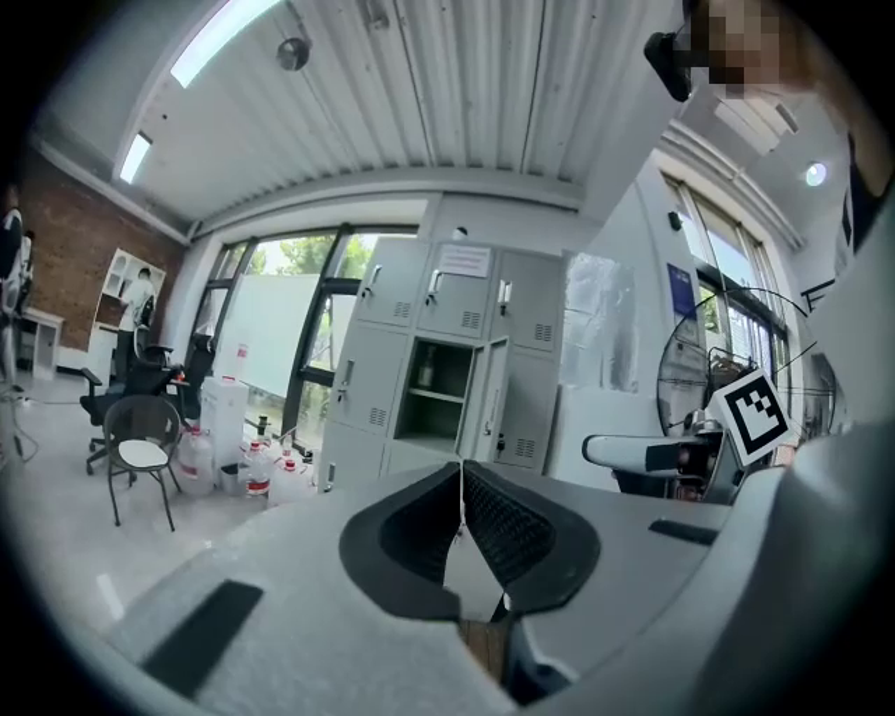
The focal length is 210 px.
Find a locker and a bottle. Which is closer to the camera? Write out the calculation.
Locker: pixel (365, 383), depth ≈ 81.3 cm
Bottle: pixel (427, 369), depth ≈ 90.8 cm
Depths: 81.3 < 90.8
Answer: locker
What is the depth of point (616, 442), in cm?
14.2
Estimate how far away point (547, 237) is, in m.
1.31
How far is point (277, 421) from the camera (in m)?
1.62
